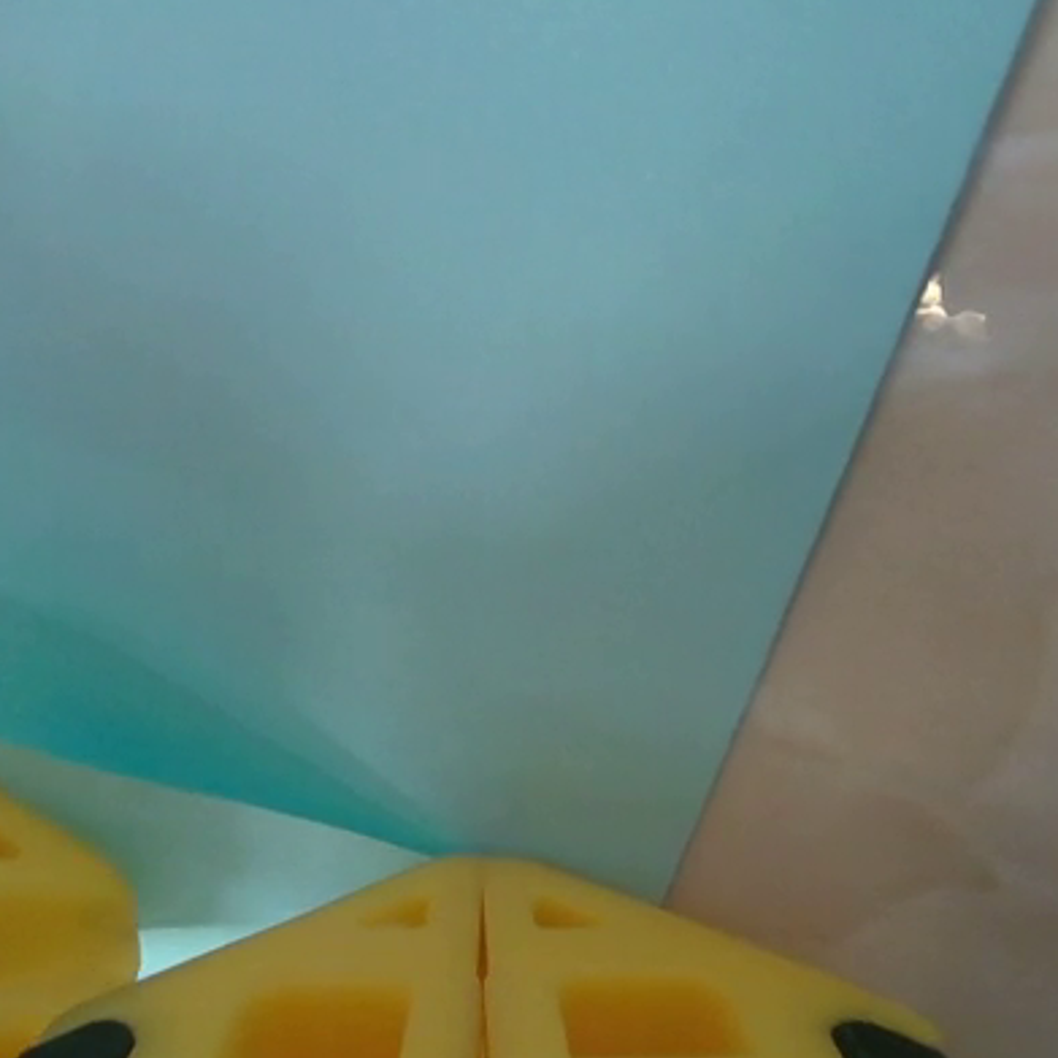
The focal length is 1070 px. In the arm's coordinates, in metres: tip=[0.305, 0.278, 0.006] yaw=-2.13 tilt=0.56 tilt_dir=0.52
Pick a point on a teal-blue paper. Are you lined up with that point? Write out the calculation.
Teal-blue paper: pixel (420, 236)
Going straight down, the gripper lands at: (492, 908)
Error right in the picture ≈ -0.005 m
Error up in the picture ≈ 0.057 m
Picture right, in the arm's axes = (cos(yaw), sin(yaw)) = (cos(-2.13), sin(-2.13)) = (-0.531, -0.848)
Picture up, in the arm's axes = (-sin(yaw), cos(yaw)) = (0.848, -0.531)
Move = error right × picture right + error up × picture up = -0.005 × (-0.531, -0.848) + 0.057 × (0.848, -0.531) = (0.051, -0.026) m
Goal = tip + move = (0.305, 0.278) + (0.051, -0.026) = (0.356, 0.252) m
Distance to move = √(0.051² + (-0.026)²) = 0.057 m
Lined up (within 0.02 m)? 0.057 ≥ 0.02, so no
